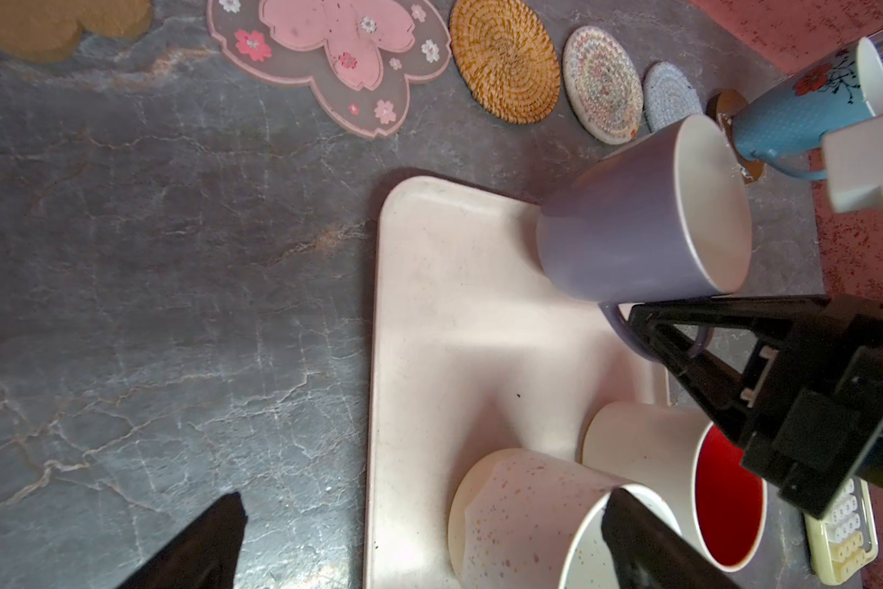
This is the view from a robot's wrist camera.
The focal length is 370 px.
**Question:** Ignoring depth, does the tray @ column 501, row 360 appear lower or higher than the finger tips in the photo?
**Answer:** In the photo, the tray @ column 501, row 360 appears higher than the finger tips.

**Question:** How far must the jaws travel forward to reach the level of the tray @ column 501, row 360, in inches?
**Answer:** Approximately 5.9 in.

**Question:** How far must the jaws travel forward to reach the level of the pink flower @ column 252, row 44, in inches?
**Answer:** Approximately 7.2 in.

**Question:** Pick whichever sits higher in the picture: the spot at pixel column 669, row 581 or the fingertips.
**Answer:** The fingertips are higher in the picture.

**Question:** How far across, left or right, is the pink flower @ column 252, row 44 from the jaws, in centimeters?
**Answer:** That's 9.3 cm left.

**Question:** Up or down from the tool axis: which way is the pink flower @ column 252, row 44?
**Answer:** Go up.

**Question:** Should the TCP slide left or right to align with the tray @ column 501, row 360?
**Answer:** My answer: right.

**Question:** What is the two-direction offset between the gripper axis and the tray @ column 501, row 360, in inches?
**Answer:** It's 2.2 in right and 2.4 in down.

